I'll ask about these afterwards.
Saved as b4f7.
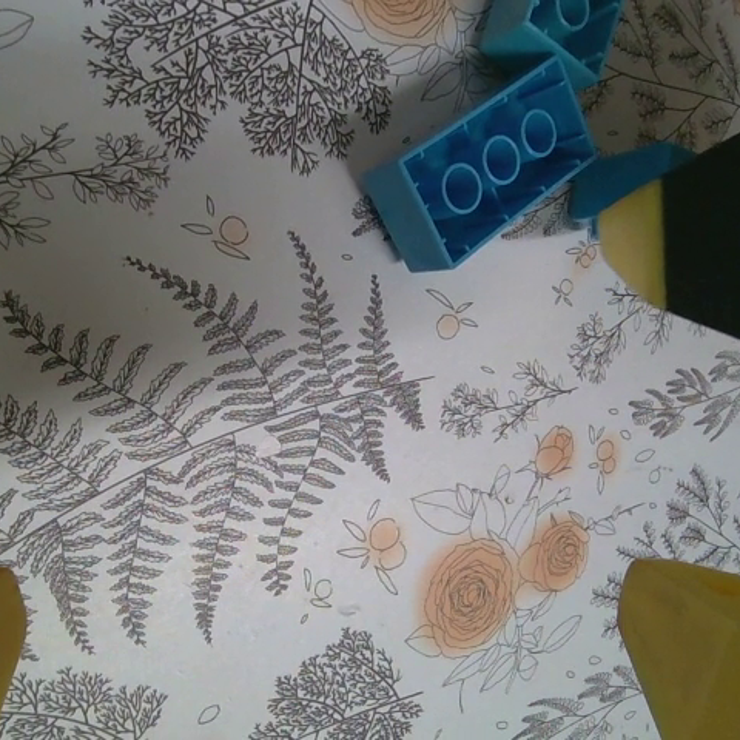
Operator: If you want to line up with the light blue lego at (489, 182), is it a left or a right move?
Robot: right
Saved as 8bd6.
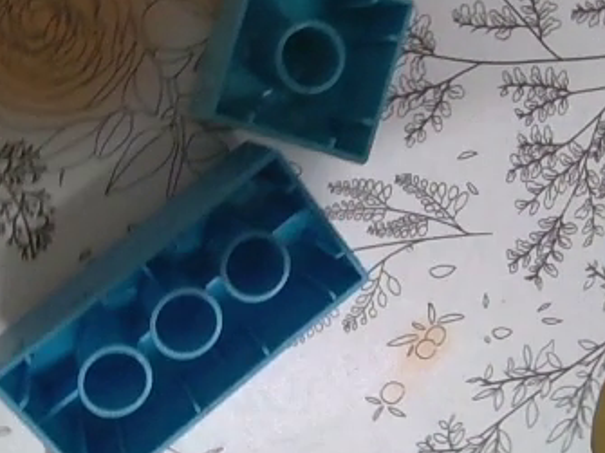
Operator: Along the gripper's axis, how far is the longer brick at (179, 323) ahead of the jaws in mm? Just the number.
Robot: 34
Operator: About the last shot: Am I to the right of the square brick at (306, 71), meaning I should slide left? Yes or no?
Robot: no
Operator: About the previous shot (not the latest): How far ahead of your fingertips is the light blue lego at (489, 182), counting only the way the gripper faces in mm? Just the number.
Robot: 100
